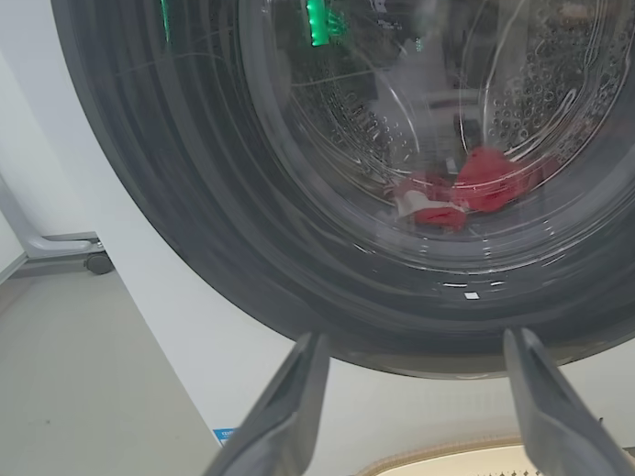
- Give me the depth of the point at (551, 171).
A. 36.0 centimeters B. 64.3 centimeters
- A
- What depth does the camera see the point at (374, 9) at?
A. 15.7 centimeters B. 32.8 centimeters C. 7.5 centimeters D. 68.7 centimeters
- B
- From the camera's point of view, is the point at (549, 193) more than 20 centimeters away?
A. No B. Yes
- B
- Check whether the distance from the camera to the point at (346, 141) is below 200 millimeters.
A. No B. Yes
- A
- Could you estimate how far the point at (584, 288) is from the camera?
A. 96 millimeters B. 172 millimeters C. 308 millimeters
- C
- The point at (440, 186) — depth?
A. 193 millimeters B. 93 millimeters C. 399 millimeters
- C
